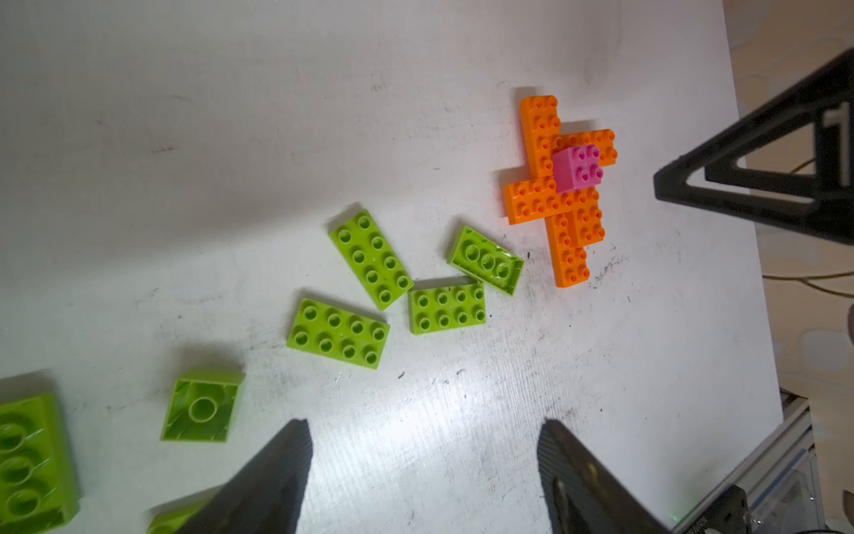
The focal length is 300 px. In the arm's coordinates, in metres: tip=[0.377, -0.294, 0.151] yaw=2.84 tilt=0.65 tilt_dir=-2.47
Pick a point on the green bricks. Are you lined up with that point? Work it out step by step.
Green bricks: pixel (340, 333)
Where the gripper would land if it went straight down: (356, 354)
Error right in the picture ≈ -0.011 m
Error up in the picture ≈ 0.014 m
Picture right, in the arm's axes = (cos(yaw), sin(yaw)) = (cos(2.84), sin(2.84)) = (-0.955, 0.297)
Picture up, in the arm's axes = (-sin(yaw), cos(yaw)) = (-0.297, -0.955)
Move = error right × picture right + error up × picture up = -0.011 × (-0.955, 0.297) + 0.014 × (-0.297, -0.955) = (0.006, -0.017) m
Target = tip + move = (0.377, -0.294) + (0.006, -0.017) = (0.383, -0.311) m
Length of the move = √(0.006² + (-0.017)²) = 0.018 m
Lined up (within 0.02 m)? 0.018 < 0.02, so yes
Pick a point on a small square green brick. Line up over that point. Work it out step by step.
Small square green brick: pixel (202, 407)
Where the gripper would land if it went straight down: (356, 354)
Error right in the picture ≈ -0.086 m
Error up in the picture ≈ -0.019 m
Picture right, in the arm's axes = (cos(yaw), sin(yaw)) = (cos(2.84), sin(2.84)) = (-0.955, 0.297)
Picture up, in the arm's axes = (-sin(yaw), cos(yaw)) = (-0.297, -0.955)
Move = error right × picture right + error up × picture up = -0.086 × (-0.955, 0.297) + (-0.019) × (-0.297, -0.955) = (0.088, -0.007) m
Target = tip + move = (0.377, -0.294) + (0.088, -0.007) = (0.465, -0.301) m
Length of the move = √(0.088² + (-0.007)²) = 0.088 m
Already lined up (within 0.02 m)? 0.088 ≥ 0.02, so no
